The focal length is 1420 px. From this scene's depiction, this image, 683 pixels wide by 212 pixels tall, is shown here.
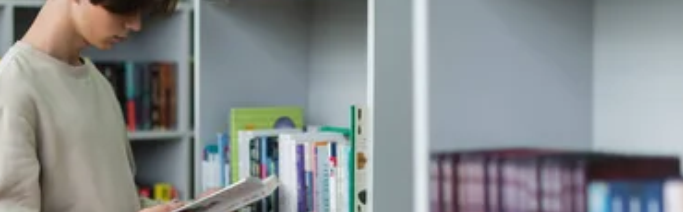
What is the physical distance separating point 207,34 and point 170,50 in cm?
110

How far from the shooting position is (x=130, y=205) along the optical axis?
103 inches

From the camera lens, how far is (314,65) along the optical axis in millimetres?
3392

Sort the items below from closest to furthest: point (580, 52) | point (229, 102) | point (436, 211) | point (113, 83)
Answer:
1. point (436, 211)
2. point (580, 52)
3. point (229, 102)
4. point (113, 83)

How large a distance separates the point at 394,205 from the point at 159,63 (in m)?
1.50

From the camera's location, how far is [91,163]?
2.50 meters

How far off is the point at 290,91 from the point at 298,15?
0.59ft

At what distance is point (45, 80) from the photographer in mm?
2448

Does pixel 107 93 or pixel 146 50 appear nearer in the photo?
pixel 107 93

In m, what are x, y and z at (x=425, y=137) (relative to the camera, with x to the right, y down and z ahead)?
(0.10, 0.04, 1.75)

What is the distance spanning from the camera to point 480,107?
1846 millimetres

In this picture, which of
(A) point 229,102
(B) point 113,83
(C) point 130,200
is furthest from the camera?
(B) point 113,83

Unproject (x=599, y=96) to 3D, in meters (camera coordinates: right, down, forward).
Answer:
(0.39, -0.01, 2.19)

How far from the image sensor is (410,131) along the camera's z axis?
111 inches

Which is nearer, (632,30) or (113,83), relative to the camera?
(632,30)

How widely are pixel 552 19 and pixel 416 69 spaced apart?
384mm

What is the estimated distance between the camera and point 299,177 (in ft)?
9.63

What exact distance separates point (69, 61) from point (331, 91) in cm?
93

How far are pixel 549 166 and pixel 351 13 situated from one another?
1642 millimetres

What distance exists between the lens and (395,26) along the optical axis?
9.01 ft

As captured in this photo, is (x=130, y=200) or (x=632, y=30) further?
(x=130, y=200)

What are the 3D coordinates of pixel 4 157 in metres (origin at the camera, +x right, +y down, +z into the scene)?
(-0.57, 0.09, 2.37)

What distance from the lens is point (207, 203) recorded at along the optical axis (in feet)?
8.92
